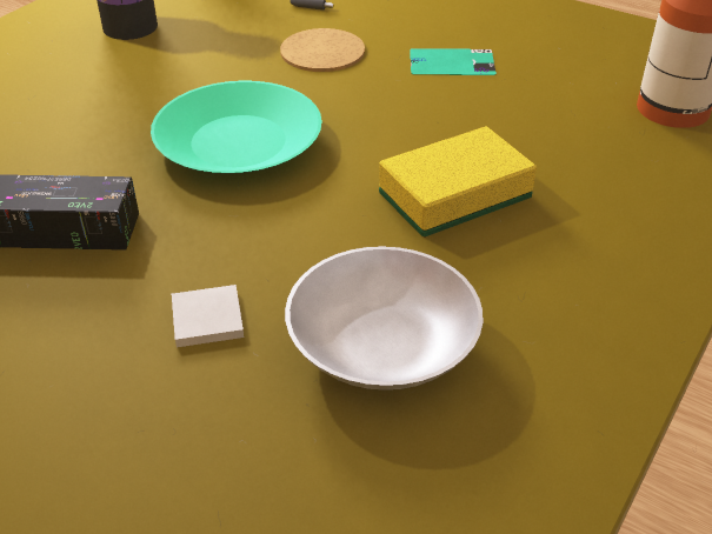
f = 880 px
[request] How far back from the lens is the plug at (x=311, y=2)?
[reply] About 99.8 centimeters.
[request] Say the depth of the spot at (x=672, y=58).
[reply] About 78.1 centimeters.
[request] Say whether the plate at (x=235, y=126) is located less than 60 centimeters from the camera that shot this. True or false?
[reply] False.
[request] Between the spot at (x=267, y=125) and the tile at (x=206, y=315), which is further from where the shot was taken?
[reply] The spot at (x=267, y=125).
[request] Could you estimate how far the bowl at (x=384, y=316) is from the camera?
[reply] About 62.6 centimeters.
